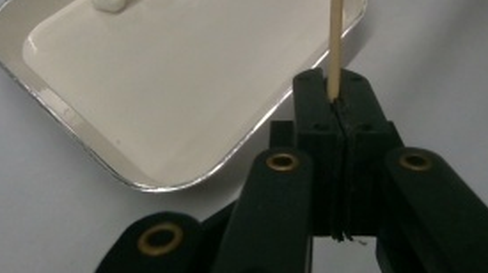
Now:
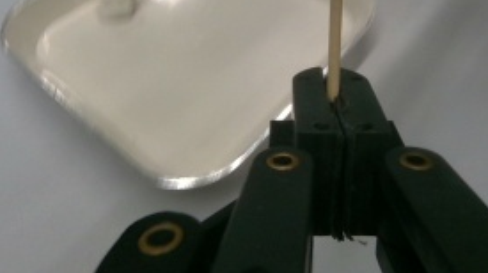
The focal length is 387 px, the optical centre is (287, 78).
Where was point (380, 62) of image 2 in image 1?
[377, 56]
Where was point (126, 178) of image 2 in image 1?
[114, 185]
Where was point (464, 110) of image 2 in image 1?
[466, 106]
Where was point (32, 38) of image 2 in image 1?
[19, 40]
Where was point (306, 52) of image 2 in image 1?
[300, 48]
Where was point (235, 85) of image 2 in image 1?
[226, 85]
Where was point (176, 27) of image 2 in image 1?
[166, 25]
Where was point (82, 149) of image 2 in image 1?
[69, 156]
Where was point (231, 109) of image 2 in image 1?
[222, 110]
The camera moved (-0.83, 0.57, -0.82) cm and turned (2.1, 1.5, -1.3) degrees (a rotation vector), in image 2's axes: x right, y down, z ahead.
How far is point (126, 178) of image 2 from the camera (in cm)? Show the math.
Match in image 1: (114, 185)
Lens distortion: small
Without the rotation = (114, 185) rotated by (-2.1, -1.5, 1.3) degrees = (97, 198)
Parallax in x = 97 - 126 = -29 px
Pixels from centre = 97 - 287 = -190 px
Depth = (focal length * move right - pixels from centre * move ahead) / parallax = (387 * (-0.83) - (-190) * (-0.82)) / (-29) = (-321.21 - 155.8) / (-29) = -477.01 / (-29) = 16.4 cm
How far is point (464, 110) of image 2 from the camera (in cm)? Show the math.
Match in image 1: (466, 106)
Lens distortion: small
Without the rotation = (466, 106) rotated by (-2.1, -1.5, 1.3) degrees = (454, 124)
Parallax in y = 124 - 110 = 14 px
Pixels from centre = 124 - 78 = 46 px
Depth = (focal length * move down - pixels from centre * move ahead) / parallax = (387 * 0.57 - 46 * (-0.82)) / 14 = (220.59 - (-37.72)) / 14 = 258.31 / 14 = 18.5 cm
